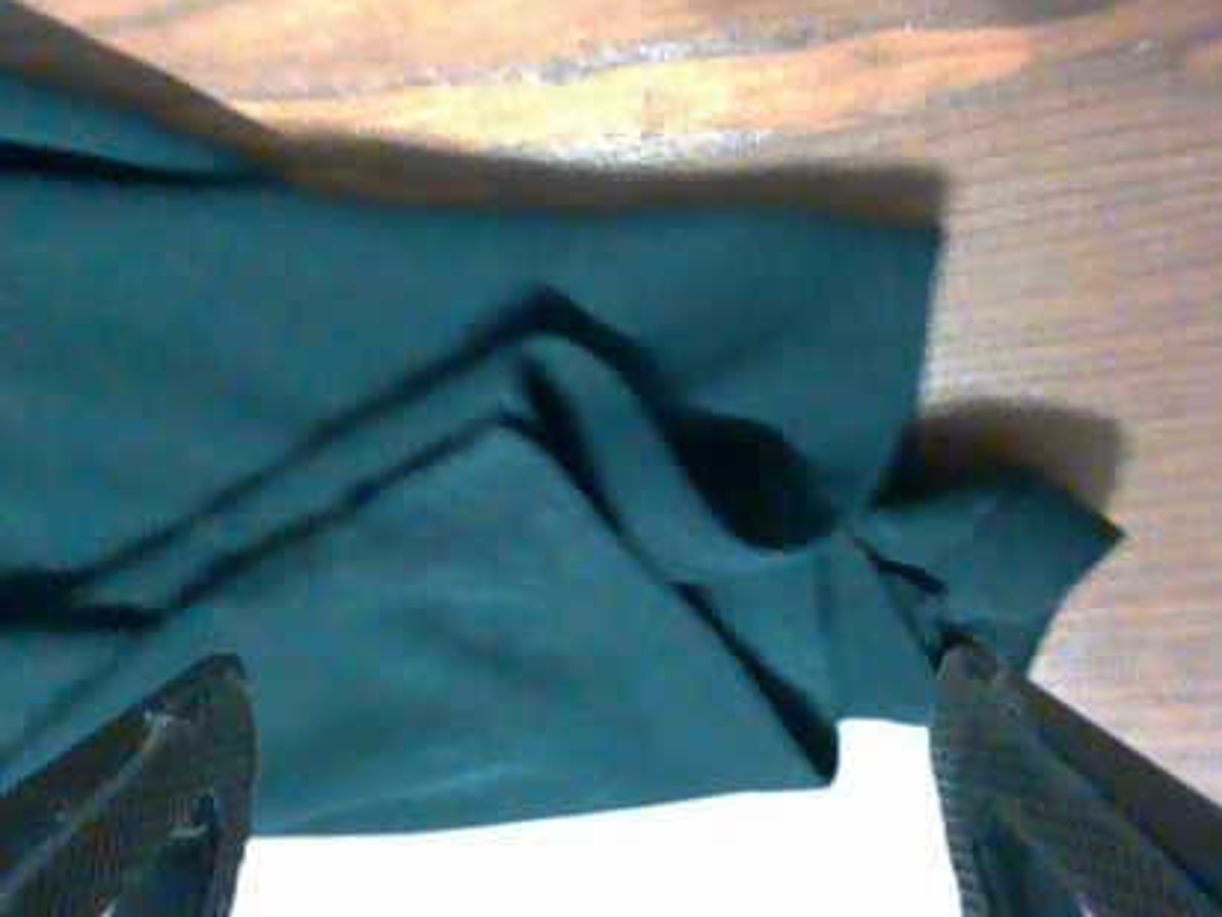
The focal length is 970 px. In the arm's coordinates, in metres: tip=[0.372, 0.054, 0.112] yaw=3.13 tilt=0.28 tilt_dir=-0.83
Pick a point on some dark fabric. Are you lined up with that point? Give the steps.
Dark fabric: at (108, 411)
Going straight down, the gripper lands at: (694, 414)
Offset right in the picture ≈ -0.148 m
Offset up in the picture ≈ -0.008 m
Picture right, in the arm's axes = (cos(yaw), sin(yaw)) = (cos(3.13), sin(3.13)) = (-1.000, 0.012)
Picture up, in the arm's axes = (-sin(yaw), cos(yaw)) = (-0.012, -1.000)
Move = offset right · picture right + offset up · picture up = -0.148 · (-1.000, 0.012) + (-0.008) · (-0.012, -1.000) = (0.148, 0.006) m
New position = tip + move = (0.372, 0.054) + (0.148, 0.006) = (0.520, 0.060) m
Distance to move = √(0.148² + 0.006²) = 0.148 m
Lined up (within 0.02 m)? 0.148 ≥ 0.02, so no
